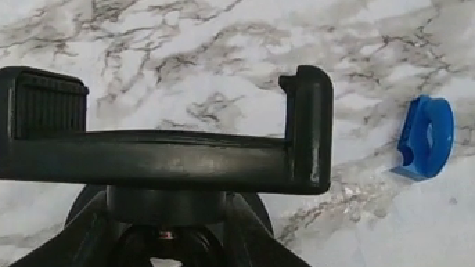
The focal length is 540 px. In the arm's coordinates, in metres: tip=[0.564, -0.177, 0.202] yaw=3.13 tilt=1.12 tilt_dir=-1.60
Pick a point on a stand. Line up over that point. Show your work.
Stand: at (165, 155)
Where the gripper would land: (172, 207)
Error right in the image ~ -0.001 m
Error up in the image ~ 0.006 m
Image right, in the arm's axes = (cos(yaw), sin(yaw)) = (cos(3.13), sin(3.13)) = (-1.000, 0.012)
Image up, in the arm's axes = (-sin(yaw), cos(yaw)) = (-0.012, -1.000)
Move = error right * image right + error up * image up = -0.001 * (-1.000, 0.012) + 0.006 * (-0.012, -1.000) = (0.001, -0.006) m
Goal = tip + move = (0.564, -0.177) + (0.001, -0.006) = (0.565, -0.183) m
Length of the move = sqrt(0.001**2 + (-0.006)**2) = 0.006 m
Lined up before moving (within 0.02 m)? 0.006 < 0.02, so yes
